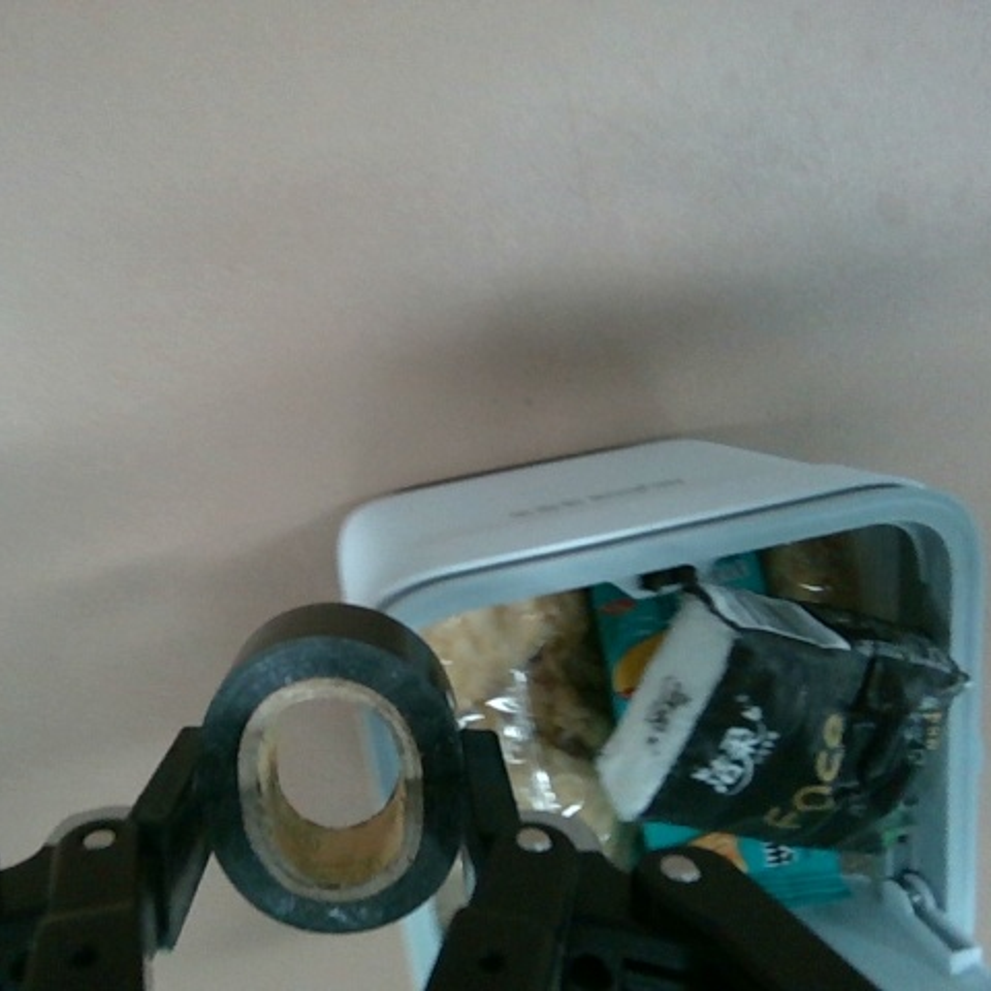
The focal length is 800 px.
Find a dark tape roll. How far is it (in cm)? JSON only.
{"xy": [333, 769], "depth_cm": 30.6}
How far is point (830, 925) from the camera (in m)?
0.219
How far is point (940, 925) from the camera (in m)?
0.203
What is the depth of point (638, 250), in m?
0.279
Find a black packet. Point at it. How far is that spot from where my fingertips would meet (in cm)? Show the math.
Where the fingertips would meet: at (336, 807), depth ~ 16.4 cm
Black packet: at (773, 721), depth ~ 18.3 cm
Forward = object depth - fingertip depth = 18.3 - 16.4 = 1.9 cm
Right of the fingertips ~ 9.9 cm
Down from the fingertips ~ -1.2 cm
Distance = sqrt(forward**2 + right**2 + down**2) = sqrt(1.9**2 + 9.9**2 + (-1.2)**2) = 10.2 cm
